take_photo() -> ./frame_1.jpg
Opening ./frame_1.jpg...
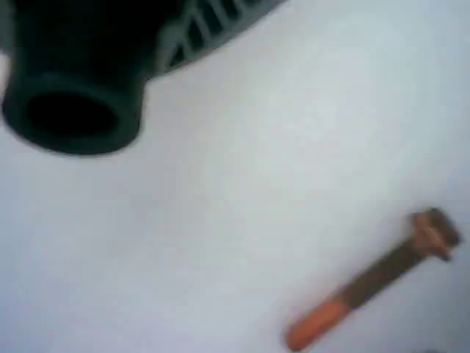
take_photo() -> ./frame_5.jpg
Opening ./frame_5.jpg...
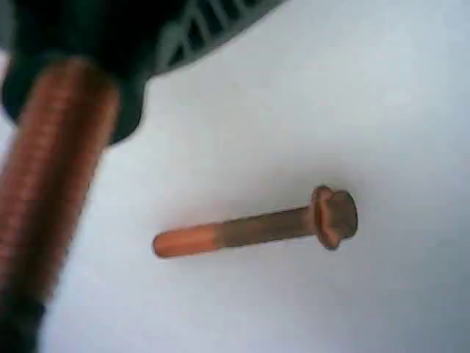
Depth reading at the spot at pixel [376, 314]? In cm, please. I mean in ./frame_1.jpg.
20.8 cm
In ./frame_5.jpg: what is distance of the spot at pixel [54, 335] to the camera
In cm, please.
18.2 cm
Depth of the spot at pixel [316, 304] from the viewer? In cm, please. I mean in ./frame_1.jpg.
21.1 cm
